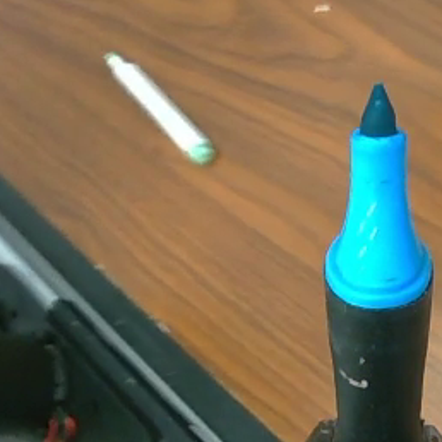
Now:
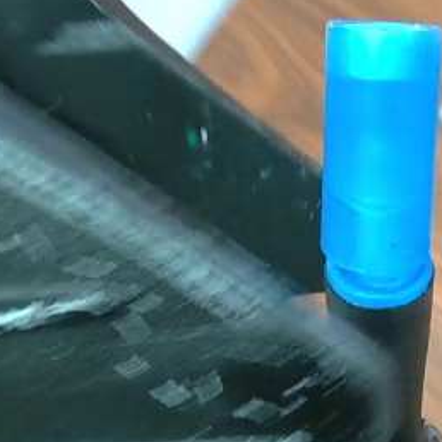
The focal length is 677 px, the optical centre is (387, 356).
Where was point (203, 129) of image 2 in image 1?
moved
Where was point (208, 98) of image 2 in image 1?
moved
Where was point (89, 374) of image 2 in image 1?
moved
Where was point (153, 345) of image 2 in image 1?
moved
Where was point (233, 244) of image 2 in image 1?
out of view
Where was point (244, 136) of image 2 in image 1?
moved
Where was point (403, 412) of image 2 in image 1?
on the gripper
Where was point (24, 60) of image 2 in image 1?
out of view
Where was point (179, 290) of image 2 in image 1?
moved
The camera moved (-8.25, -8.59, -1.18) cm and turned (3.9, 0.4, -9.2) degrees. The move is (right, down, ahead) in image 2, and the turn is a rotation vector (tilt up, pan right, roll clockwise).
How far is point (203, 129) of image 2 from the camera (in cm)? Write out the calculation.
In image 1: it moved, so can't triangulate
Estimated depth ≈ 11.9 cm
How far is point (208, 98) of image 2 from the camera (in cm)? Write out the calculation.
In image 1: it moved, so can't triangulate
Estimated depth ≈ 11.7 cm
